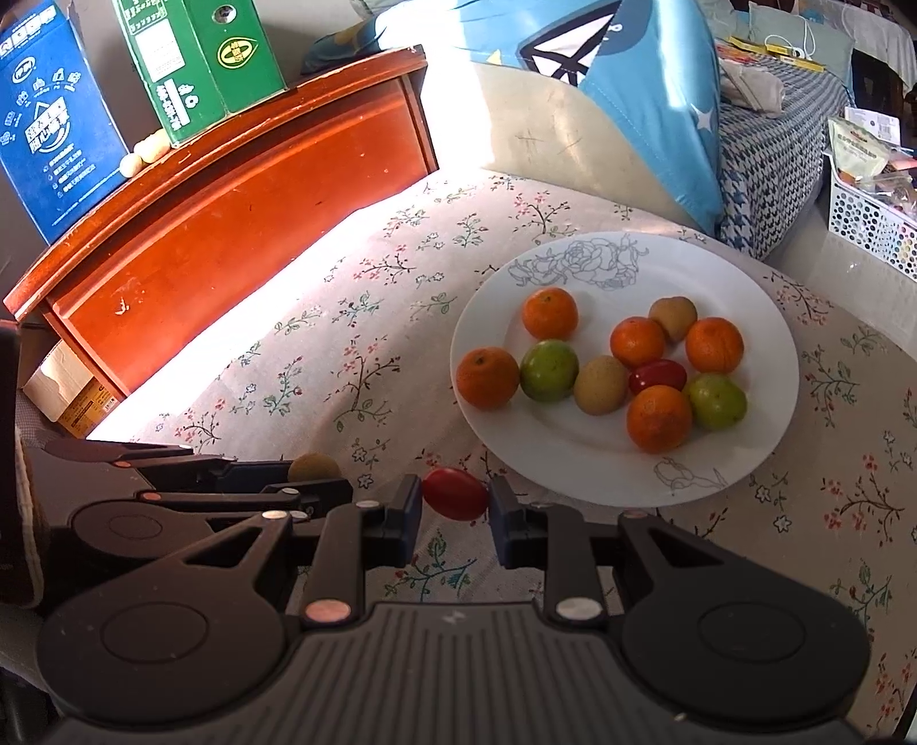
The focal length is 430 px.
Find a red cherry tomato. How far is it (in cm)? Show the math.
Pixel: (453, 492)
Opposite edges: (448, 518), (461, 471)
Size in the image = √((461 − 448)² + (518 − 471)²) = 49 px
Physical size ≈ 1.7 cm
Distance = focal length × physical size / size in the image = 430 × 1.7 / 49 = 14.9 cm
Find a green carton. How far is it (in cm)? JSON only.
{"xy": [205, 61], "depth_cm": 23.6}
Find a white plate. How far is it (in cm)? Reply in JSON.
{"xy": [580, 456], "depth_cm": 19.3}
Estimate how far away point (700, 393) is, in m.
0.174
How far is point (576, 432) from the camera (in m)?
0.206
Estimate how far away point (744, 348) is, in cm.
18.7
